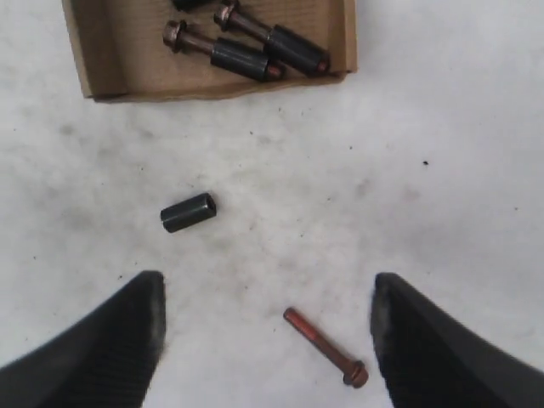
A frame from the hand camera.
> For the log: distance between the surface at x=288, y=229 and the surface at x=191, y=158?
8 centimetres.
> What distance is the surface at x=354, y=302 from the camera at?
31 centimetres.
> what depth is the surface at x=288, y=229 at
30 centimetres.
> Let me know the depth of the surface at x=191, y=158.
29 centimetres.
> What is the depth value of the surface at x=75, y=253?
31 centimetres.
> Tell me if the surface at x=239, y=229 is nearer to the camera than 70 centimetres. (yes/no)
Yes.
